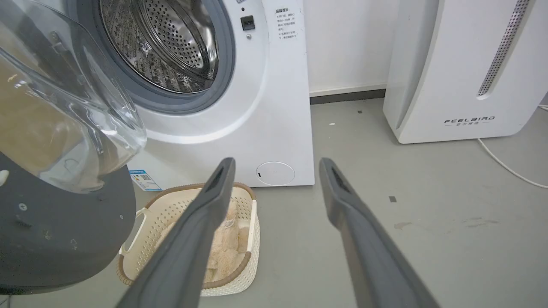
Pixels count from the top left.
Query: Quick one: the spot at pixel (286,37) or the spot at pixel (439,208), which is farther out from the camera?
Result: The spot at pixel (439,208).
Query: what's the real distance the spot at pixel (286,37) to the spot at pixel (173,206)
Result: Around 0.513 m.
Query: what depth is the spot at pixel (314,200) at
Result: Around 0.643 m.
Query: Need depth of the spot at pixel (180,29) from the camera.
Result: Around 0.730 m.
Query: The spot at pixel (425,179) is how far from the camera?
Result: Around 0.626 m.
